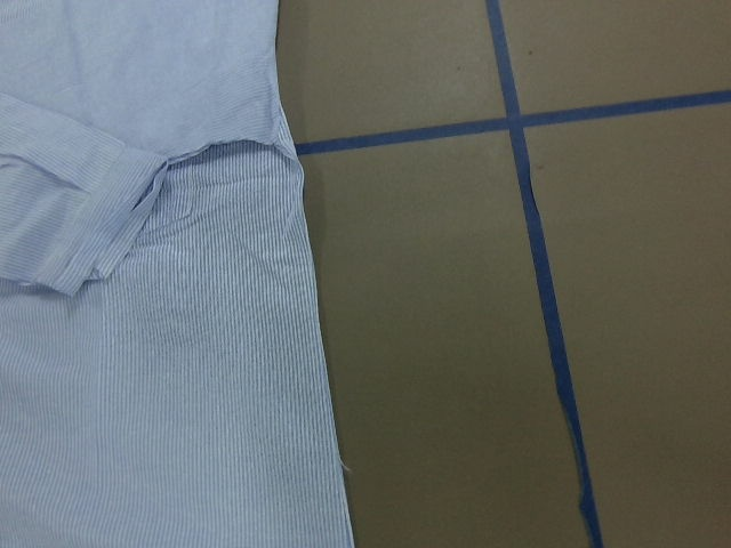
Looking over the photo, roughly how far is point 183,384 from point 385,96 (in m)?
0.249

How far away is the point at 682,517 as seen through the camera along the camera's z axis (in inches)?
11.73

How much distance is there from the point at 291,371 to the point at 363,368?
4.7cm

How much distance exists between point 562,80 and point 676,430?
24.7 cm

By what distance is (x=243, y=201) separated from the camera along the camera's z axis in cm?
37.4

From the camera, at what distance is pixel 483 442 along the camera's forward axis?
1.048ft

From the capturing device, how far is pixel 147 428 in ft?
1.104

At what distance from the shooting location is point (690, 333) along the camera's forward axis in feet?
1.069

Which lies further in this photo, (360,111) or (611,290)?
(360,111)

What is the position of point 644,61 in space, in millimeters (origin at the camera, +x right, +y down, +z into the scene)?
(201, -153, 382)

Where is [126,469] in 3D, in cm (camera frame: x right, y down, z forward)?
(-15.1, 12.4, 33.1)

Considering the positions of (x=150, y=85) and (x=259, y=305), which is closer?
(x=259, y=305)

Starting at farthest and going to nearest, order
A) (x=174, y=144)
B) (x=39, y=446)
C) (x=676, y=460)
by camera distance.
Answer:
(x=174, y=144)
(x=39, y=446)
(x=676, y=460)

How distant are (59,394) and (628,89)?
0.442 meters

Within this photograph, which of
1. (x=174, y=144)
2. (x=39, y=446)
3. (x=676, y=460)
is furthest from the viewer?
(x=174, y=144)

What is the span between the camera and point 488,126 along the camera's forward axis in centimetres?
37.8

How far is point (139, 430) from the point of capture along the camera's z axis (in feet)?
1.102

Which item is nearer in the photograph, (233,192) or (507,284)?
(507,284)

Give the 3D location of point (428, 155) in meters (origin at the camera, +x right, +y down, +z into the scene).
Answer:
(0.044, -0.083, 0.376)

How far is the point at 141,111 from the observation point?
0.407 meters

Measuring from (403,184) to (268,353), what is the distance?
14.8cm

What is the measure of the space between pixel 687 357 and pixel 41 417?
0.409 metres

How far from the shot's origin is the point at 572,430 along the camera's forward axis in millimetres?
317
